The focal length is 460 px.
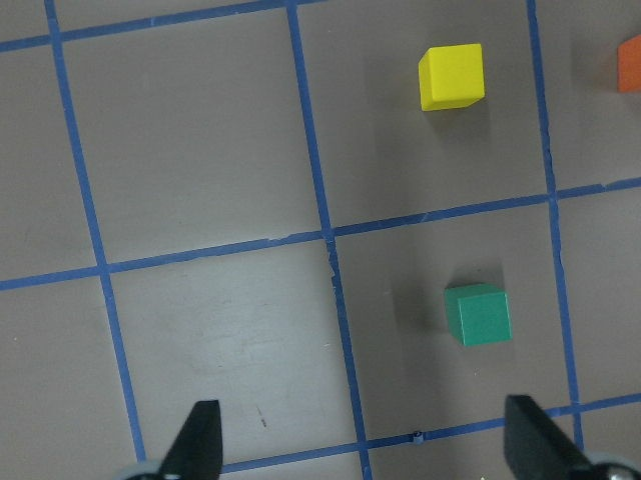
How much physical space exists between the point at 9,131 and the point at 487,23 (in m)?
0.503

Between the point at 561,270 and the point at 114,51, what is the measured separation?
0.521m

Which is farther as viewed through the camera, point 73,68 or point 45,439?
point 45,439

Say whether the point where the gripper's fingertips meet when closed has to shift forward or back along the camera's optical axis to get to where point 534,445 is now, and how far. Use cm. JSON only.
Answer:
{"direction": "back", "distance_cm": 3.7}

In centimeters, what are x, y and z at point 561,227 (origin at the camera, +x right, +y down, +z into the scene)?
(25.6, -1.6, 49.8)

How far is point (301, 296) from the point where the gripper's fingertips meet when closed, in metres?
0.339

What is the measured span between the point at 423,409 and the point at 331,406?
0.102 m

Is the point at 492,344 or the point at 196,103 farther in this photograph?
the point at 492,344

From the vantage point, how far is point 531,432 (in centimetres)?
12.5

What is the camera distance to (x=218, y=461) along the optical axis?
142mm

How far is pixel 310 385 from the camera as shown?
0.506 m

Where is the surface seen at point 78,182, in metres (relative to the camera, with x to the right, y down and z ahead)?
(-0.253, -0.062, 0.480)

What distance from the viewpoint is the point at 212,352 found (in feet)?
1.641

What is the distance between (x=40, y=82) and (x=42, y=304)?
23.0 cm

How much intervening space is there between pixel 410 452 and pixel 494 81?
411mm

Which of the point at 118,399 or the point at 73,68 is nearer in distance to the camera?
the point at 73,68

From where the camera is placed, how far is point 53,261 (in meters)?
0.487

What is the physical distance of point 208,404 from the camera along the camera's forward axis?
0.144 metres

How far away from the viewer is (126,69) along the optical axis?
0.471 meters

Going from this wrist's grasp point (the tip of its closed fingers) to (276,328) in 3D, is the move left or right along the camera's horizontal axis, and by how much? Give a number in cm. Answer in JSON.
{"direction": "left", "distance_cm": 6.2}

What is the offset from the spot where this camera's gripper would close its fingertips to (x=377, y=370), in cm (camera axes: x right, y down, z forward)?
(4.6, 8.3, 34.6)

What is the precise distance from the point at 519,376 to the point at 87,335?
47.0 cm

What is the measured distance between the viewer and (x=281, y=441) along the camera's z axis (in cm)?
51.1

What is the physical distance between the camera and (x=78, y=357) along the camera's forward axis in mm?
496

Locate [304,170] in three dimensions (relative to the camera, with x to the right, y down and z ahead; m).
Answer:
(-0.019, -0.075, 0.486)
